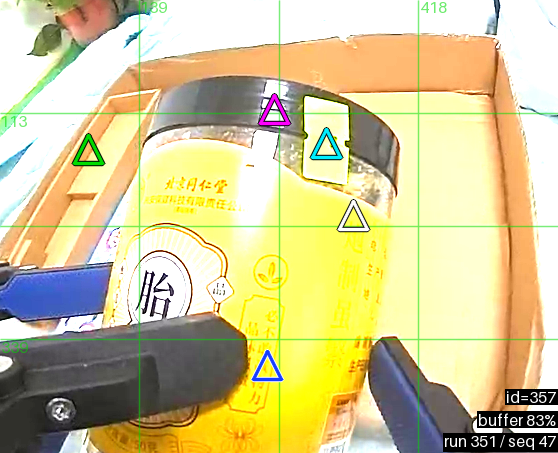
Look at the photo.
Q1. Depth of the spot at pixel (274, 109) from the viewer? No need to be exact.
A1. 98 millimeters from the camera.

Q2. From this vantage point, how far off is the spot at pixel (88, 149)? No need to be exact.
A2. It's about 446 millimeters away.

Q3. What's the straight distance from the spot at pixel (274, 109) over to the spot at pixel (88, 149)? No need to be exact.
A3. They're about 414 millimeters apart.

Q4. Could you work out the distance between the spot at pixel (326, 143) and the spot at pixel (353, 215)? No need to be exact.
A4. I get 18 millimeters.

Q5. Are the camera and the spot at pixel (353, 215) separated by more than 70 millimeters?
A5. yes

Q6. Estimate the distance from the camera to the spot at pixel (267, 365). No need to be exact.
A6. The spot at pixel (267, 365) sits about 88 millimeters away.

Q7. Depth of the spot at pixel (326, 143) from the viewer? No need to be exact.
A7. It's 99 millimeters away.

